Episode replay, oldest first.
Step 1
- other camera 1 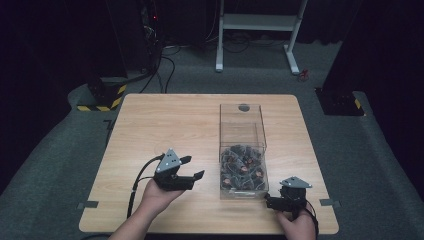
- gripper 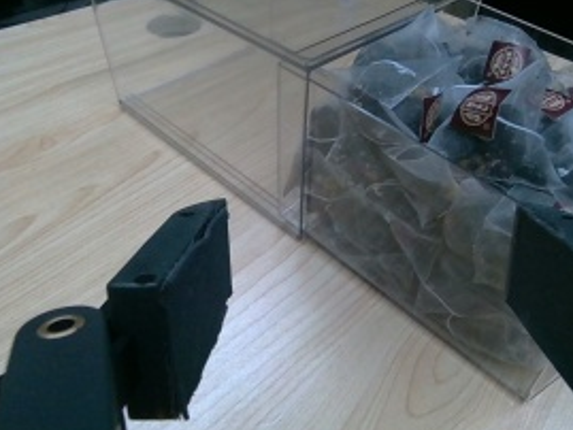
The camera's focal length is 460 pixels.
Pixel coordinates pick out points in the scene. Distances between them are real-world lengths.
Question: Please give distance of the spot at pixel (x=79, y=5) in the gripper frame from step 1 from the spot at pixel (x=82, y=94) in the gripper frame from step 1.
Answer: 188 centimeters

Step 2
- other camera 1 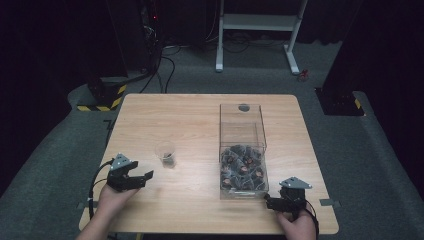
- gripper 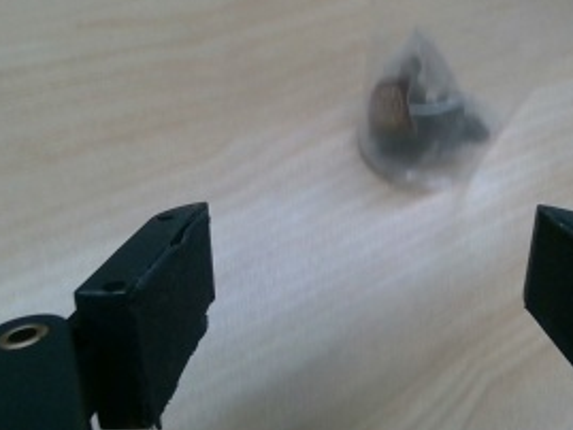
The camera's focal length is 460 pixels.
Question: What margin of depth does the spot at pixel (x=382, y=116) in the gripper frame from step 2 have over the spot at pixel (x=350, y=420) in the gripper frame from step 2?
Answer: 2 centimeters

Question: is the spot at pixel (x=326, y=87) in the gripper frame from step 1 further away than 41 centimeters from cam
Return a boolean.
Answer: false

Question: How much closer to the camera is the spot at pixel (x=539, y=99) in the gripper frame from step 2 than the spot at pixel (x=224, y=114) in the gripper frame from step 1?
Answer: 5 centimeters

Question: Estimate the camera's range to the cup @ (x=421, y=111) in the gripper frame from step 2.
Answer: 14 centimeters

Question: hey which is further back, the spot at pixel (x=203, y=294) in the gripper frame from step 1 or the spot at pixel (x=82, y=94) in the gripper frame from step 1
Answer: the spot at pixel (x=82, y=94) in the gripper frame from step 1

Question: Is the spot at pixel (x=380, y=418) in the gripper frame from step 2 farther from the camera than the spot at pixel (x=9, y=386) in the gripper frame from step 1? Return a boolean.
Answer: true

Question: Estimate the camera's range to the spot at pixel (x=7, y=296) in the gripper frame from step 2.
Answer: 15 centimeters

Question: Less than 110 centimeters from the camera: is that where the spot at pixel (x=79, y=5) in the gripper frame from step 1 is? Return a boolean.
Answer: false

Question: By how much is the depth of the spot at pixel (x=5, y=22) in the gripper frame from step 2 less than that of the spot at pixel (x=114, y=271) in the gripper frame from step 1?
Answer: 3 centimeters

